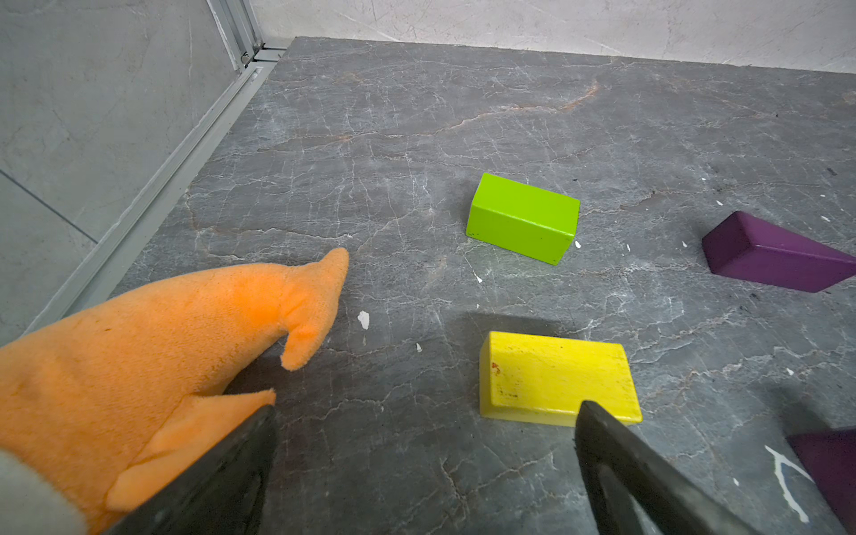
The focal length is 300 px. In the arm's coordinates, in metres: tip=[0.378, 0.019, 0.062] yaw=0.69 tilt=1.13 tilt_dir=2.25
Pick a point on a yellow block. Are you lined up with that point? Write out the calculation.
Yellow block: at (539, 374)
Spot straight below the gripper: (425, 447)
Gap right in the picture ≈ 0.048 m
Gap up in the picture ≈ 0.022 m
Picture right, in the arm's axes = (cos(yaw), sin(yaw)) = (cos(0.69), sin(0.69)) = (0.771, 0.637)
Picture up, in the arm's axes = (-sin(yaw), cos(yaw)) = (-0.637, 0.771)
Move = gap right × picture right + gap up × picture up = 0.048 × (0.771, 0.637) + 0.022 × (-0.637, 0.771) = (0.023, 0.048) m
Target = tip + move = (0.378, 0.019) + (0.023, 0.048) = (0.401, 0.067) m
Distance to move = √(0.023² + 0.048²) = 0.053 m
Lined up (within 0.02 m)? 0.053 ≥ 0.02, so no
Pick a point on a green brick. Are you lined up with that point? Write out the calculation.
Green brick: at (521, 218)
Spot straight below the gripper: (425, 447)
Gap right in the picture ≈ 0.055 m
Gap up in the picture ≈ 0.103 m
Picture right, in the arm's axes = (cos(yaw), sin(yaw)) = (cos(0.69), sin(0.69)) = (0.771, 0.637)
Picture up, in the arm's axes = (-sin(yaw), cos(yaw)) = (-0.637, 0.771)
Move = gap right × picture right + gap up × picture up = 0.055 × (0.771, 0.637) + 0.103 × (-0.637, 0.771) = (-0.023, 0.114) m
Target = tip + move = (0.378, 0.019) + (-0.023, 0.114) = (0.355, 0.133) m
Distance to move = √((-0.023)² + 0.114²) = 0.116 m
Lined up (within 0.02 m)? 0.116 ≥ 0.02, so no
